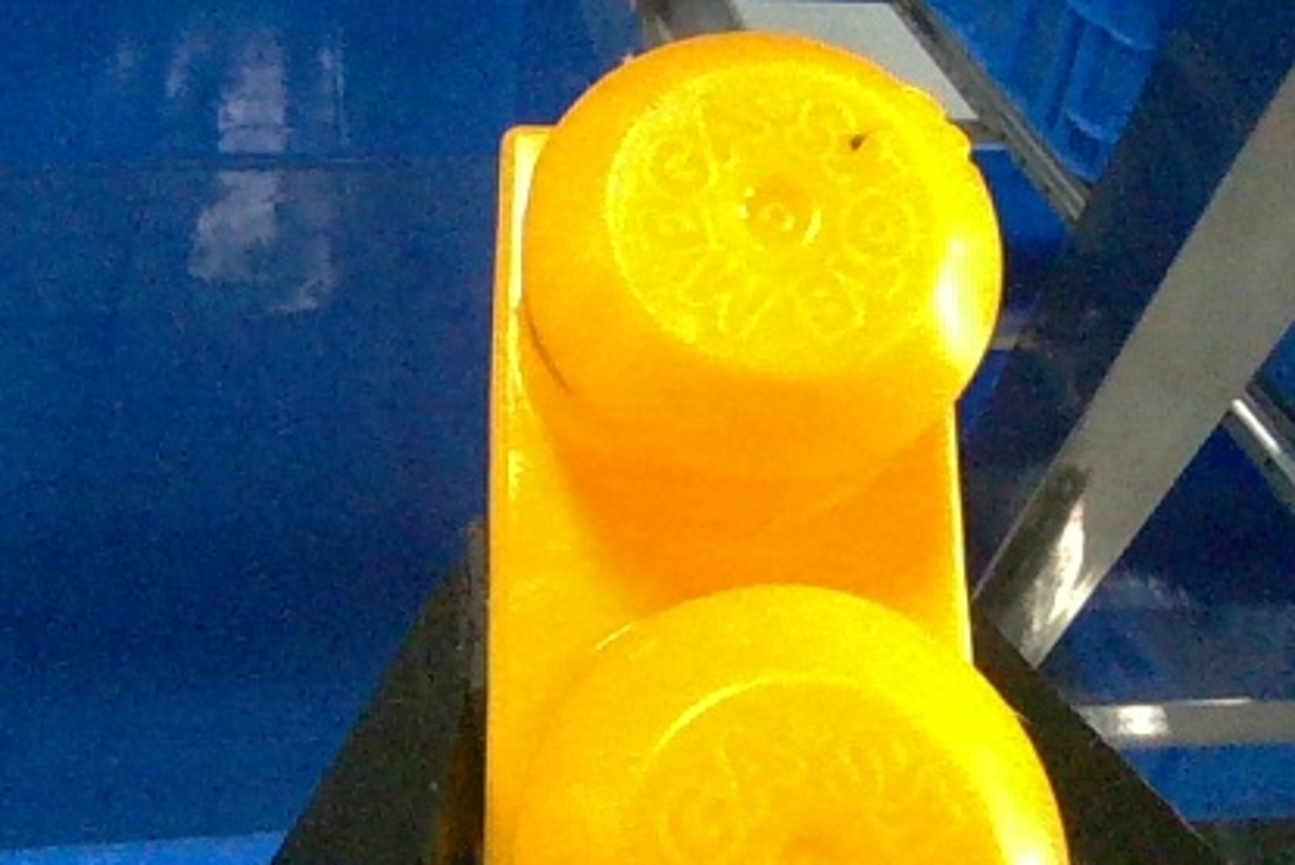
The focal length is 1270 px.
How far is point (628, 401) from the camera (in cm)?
6.5
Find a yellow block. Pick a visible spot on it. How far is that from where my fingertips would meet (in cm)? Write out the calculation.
Where the fingertips would meet: pixel (680, 616), depth ≈ 10.0 cm
Yellow block: pixel (772, 822), depth ≈ 6.1 cm
Forward = object depth - fingertip depth = 6.1 - 10.0 = -3.9 cm
Right of the fingertips ≈ 0.1 cm
Down from the fingertips ≈ 0.1 cm
Distance = √(forward² + right² + down²) = √((-3.9)² + 0.1² + 0.1²) = 3.9 cm
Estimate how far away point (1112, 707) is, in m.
0.452
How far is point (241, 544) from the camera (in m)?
0.469
